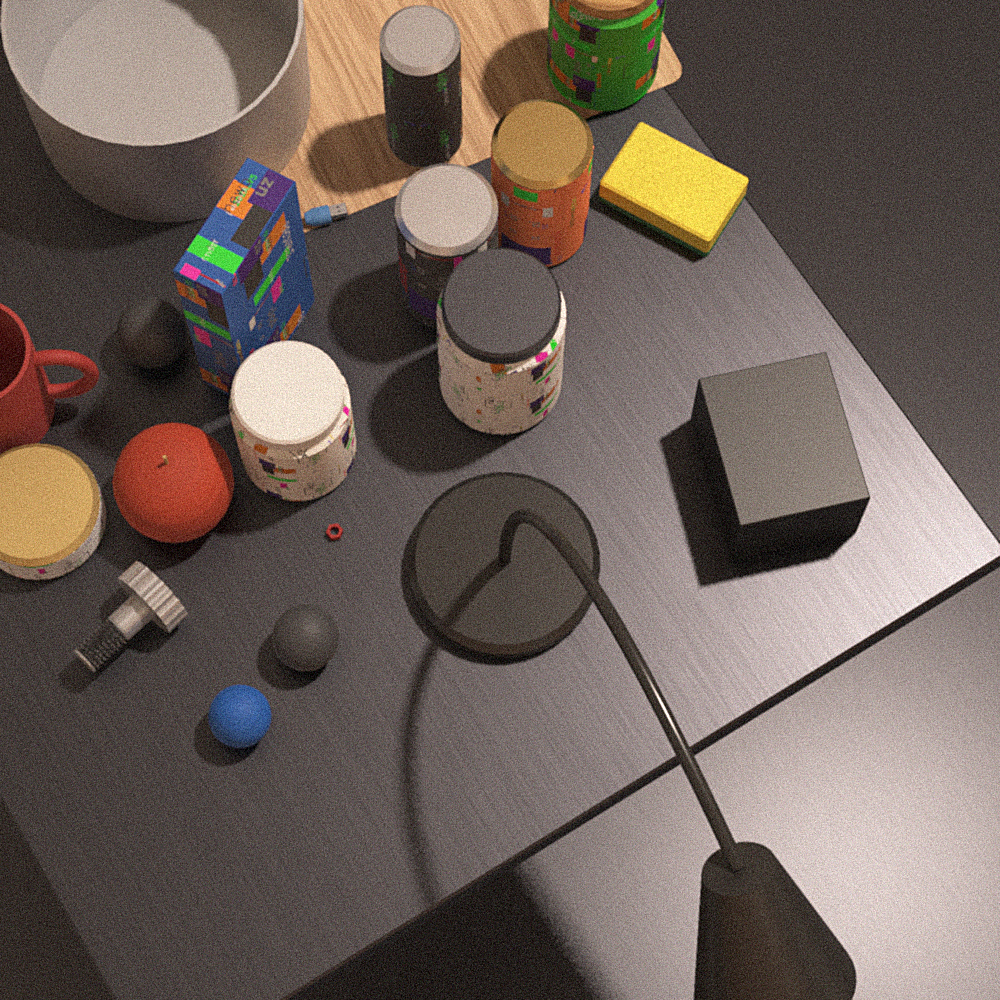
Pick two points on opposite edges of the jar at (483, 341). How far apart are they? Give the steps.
Real size ~ 7.9 cm
Endpoints: (438, 341), (564, 341)
Size in the image = 564 - 438 = 126 px
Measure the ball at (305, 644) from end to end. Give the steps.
Real size ~ 4.2 cm
Endpoints: (305, 604), (305, 670)
Size in the image = 670 - 604 = 66 px
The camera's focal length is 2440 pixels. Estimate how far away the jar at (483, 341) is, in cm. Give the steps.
Distance from the camera = focal length * real size / size in the image = 2440 * 7.9 / 126 = 153.0 cm
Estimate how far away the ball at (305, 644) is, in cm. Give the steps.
Distance from the camera = focal length * real size / size in the image = 2440 * 4.2 / 66 = 155.3 cm
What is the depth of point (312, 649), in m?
1.544
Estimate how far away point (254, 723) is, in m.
1.531
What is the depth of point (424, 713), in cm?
156.9
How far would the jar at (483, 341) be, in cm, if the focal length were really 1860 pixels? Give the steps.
Distance from the camera = focal length * real size / size in the image = 1860 * 7.9 / 126 = 116.6 cm
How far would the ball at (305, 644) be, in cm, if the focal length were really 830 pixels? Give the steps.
Distance from the camera = focal length * real size / size in the image = 830 * 4.2 / 66 = 52.8 cm
